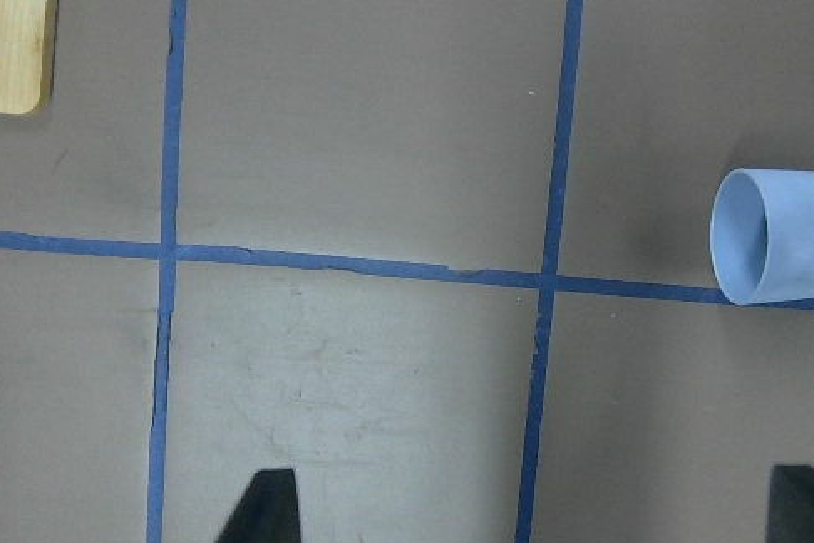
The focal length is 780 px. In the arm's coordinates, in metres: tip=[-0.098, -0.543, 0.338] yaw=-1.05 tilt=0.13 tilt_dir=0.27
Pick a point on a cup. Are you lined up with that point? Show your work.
Cup: pixel (794, 233)
Where the gripper would land: (491, 310)
Error right in the image ≈ 0.160 m
Error up in the image ≈ 0.046 m
Image right, in the arm's axes = (cos(yaw), sin(yaw)) = (cos(-1.05), sin(-1.05)) = (0.498, -0.867)
Image up, in the arm's axes = (-sin(yaw), cos(yaw)) = (0.867, 0.498)
Move = error right × image right + error up × image up = 0.160 × (0.498, -0.867) + 0.046 × (0.867, 0.498) = (0.120, -0.116) m
Goal = tip + move = (-0.098, -0.543) + (0.120, -0.116) = (0.022, -0.659) m
Distance to move = √(0.120² + (-0.116)²) = 0.167 m
Lined up (within 0.02 m)? 0.167 ≥ 0.02, so no
